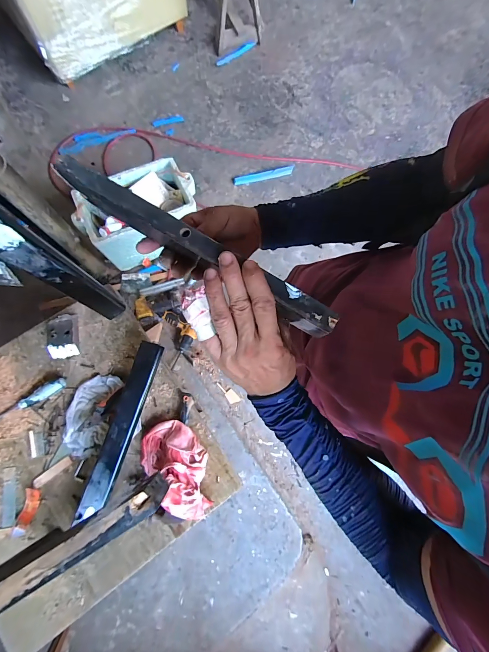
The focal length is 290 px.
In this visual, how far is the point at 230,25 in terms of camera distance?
60.54 inches

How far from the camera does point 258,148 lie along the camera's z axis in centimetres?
148.9

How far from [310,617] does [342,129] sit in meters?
2.23

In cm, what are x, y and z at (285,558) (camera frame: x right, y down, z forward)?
(15.8, 89.5, 111.3)

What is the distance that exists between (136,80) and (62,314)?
1581mm

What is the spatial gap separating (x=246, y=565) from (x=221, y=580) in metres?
0.10

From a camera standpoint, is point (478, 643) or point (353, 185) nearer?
point (478, 643)

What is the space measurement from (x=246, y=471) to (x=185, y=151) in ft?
4.97

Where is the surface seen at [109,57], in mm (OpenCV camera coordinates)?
(-705, -1400, 1507)

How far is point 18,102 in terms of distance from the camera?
1528 mm

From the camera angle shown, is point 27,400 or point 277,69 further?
point 277,69

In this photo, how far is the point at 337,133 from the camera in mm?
1510

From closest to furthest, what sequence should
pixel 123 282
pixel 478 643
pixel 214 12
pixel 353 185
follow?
pixel 478 643 < pixel 353 185 < pixel 123 282 < pixel 214 12

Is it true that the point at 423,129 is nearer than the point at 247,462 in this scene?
No

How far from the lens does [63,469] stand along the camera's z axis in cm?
65.1

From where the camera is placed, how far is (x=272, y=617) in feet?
3.49

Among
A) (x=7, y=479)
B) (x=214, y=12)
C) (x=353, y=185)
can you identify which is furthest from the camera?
(x=214, y=12)

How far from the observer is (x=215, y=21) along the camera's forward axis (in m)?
1.67

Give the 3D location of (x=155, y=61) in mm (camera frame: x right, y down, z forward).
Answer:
(-489, -1445, 1581)

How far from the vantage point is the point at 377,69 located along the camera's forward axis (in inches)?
62.65

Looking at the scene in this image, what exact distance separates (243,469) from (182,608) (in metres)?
0.50

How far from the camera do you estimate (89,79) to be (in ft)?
5.07

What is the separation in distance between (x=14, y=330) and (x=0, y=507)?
94.3 centimetres
